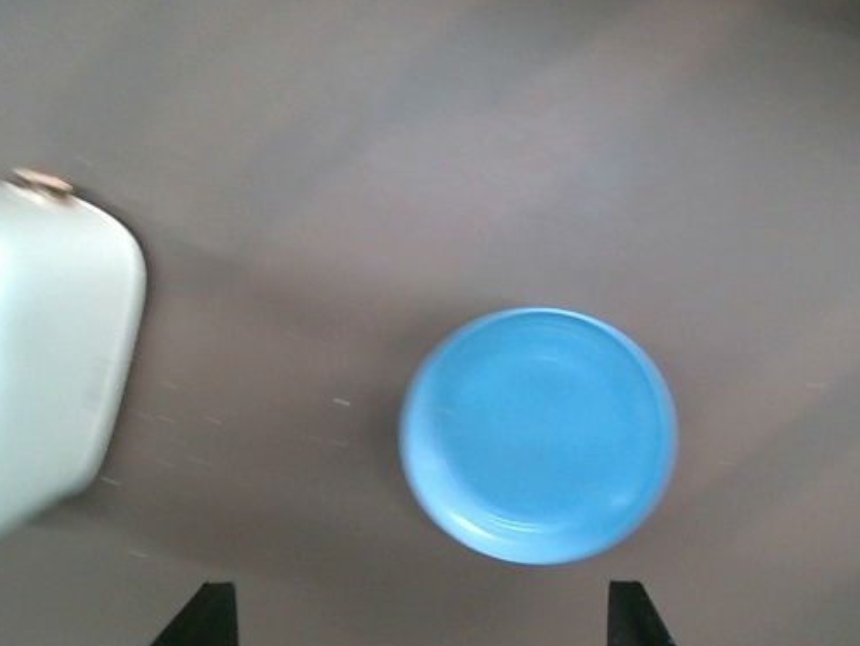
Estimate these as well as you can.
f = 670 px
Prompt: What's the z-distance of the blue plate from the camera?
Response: approx. 516 millimeters

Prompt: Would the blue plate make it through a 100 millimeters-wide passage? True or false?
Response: false

